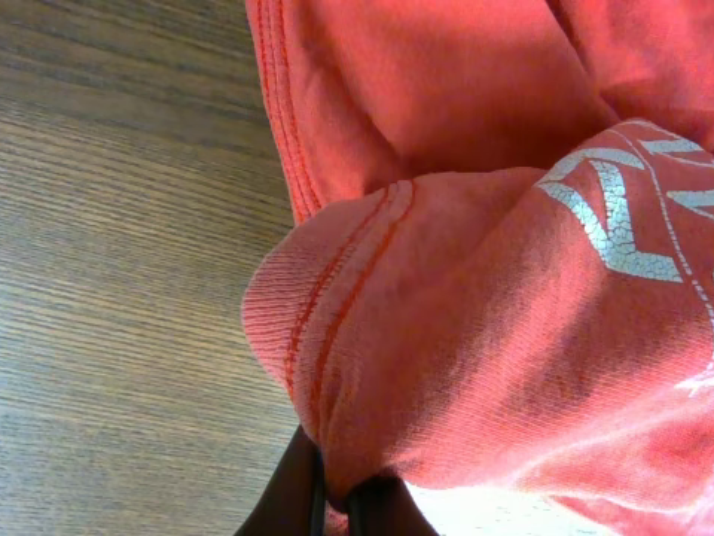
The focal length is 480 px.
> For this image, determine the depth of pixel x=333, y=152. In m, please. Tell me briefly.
Measured from the camera, pixel x=333, y=152 is 0.150 m away.
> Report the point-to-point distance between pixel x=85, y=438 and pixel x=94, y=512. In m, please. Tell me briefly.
The actual distance between pixel x=85, y=438 and pixel x=94, y=512 is close to 0.031 m.
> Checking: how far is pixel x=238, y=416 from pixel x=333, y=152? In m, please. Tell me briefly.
Pixel x=238, y=416 and pixel x=333, y=152 sit about 0.101 m from each other.
